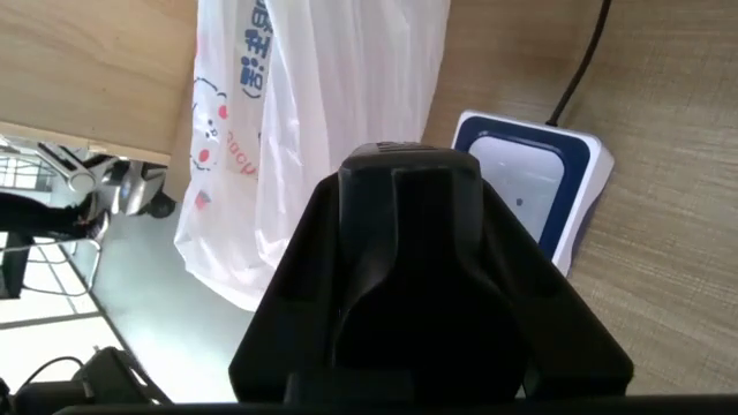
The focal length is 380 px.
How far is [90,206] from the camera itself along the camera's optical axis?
8.285 ft

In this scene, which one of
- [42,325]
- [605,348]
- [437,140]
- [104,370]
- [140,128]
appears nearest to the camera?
[605,348]

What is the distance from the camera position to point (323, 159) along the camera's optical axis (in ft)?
0.74

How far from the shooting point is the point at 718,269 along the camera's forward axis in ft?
0.75

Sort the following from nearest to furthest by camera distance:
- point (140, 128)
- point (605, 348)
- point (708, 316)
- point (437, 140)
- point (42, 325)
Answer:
point (605, 348), point (708, 316), point (437, 140), point (140, 128), point (42, 325)

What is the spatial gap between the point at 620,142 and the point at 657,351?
0.14 metres

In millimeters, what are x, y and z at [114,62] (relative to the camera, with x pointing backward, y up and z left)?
(-569, 219, 385)

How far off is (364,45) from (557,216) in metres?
0.17

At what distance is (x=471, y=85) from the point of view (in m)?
0.34

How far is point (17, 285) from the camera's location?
2.34m

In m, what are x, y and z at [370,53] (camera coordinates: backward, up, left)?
(-0.254, 0.103, -0.002)

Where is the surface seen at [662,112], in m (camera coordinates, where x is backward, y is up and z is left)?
(-0.255, 0.064, -0.200)

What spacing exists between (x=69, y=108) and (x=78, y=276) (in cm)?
286.4

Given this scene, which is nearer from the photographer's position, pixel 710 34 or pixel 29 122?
pixel 710 34

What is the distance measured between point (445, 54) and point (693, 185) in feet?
0.73

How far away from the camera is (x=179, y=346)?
195.0cm

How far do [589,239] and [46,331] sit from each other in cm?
293.2

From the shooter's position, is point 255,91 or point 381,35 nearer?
point 381,35

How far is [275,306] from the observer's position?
0.08 m

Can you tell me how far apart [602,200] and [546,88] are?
0.326 ft

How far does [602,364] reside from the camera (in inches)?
2.65

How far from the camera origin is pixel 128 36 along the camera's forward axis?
568 millimetres

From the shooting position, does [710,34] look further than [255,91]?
No
